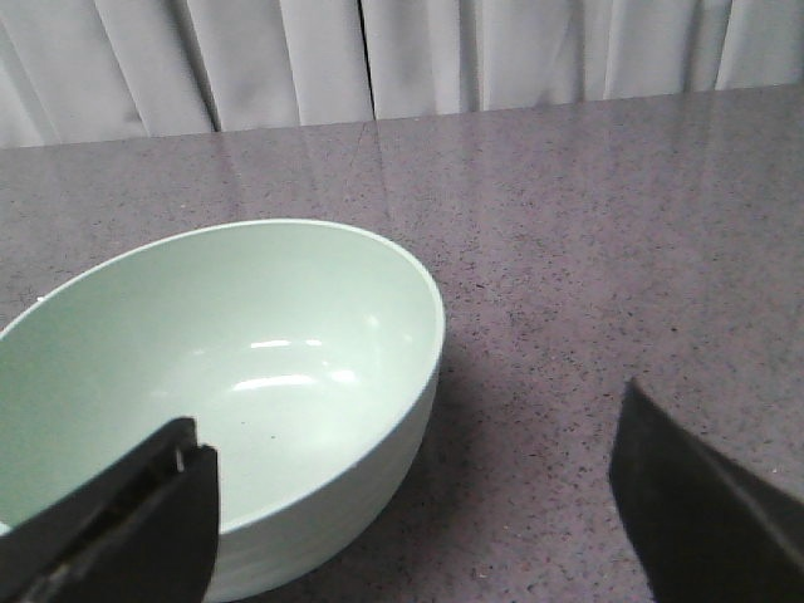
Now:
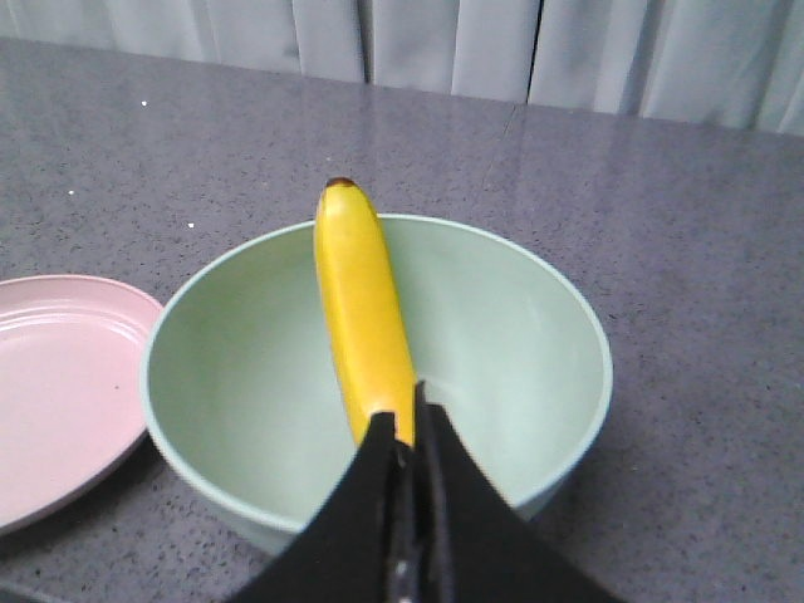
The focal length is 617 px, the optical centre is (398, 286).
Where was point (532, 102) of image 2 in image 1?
[379, 117]
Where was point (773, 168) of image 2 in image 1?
[605, 130]
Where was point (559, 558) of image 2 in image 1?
on the gripper
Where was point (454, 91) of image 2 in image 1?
[303, 122]
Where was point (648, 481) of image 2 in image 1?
[533, 424]
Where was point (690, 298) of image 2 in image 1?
[548, 253]
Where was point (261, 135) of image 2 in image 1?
[110, 199]
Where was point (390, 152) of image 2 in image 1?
[246, 188]
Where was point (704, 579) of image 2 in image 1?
[599, 500]
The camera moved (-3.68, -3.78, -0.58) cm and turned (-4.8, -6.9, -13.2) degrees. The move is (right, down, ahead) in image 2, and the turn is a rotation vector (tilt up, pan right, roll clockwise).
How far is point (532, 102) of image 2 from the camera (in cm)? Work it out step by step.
Match in image 1: (379, 117)
Lens distortion: small
Without the rotation = (379, 117) rotated by (4.8, 6.9, 13.2) degrees = (500, 68)
Parallax in y = 68 − 102 = -34 px
Pixels from centre = 68 − 286 = -218 px
Depth = (focal length × move down − pixels from centre × move ahead) ÷ parallax = (617 × (-3.78) − (-218) × (-0.58)) ÷ (-34) = (-2332.26 − 126.44) ÷ (-34) = -2458.7 ÷ (-34) = 72.3 cm
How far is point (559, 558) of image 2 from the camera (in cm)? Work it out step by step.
Match in image 1: it moves with the camera, so can't triangulate
Depth by eye ≈ 6.9 cm
